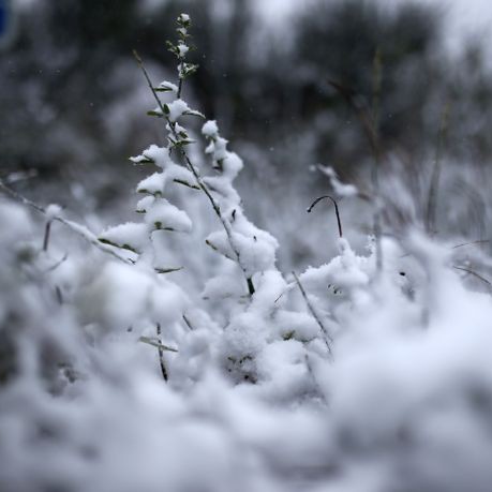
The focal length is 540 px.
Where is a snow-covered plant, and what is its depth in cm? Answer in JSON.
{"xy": [235, 242], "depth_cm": 42.3}
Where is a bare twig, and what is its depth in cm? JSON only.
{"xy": [198, 176], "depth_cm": 43.1}
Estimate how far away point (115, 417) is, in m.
0.248
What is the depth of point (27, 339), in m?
0.268
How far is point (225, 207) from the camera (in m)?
0.445
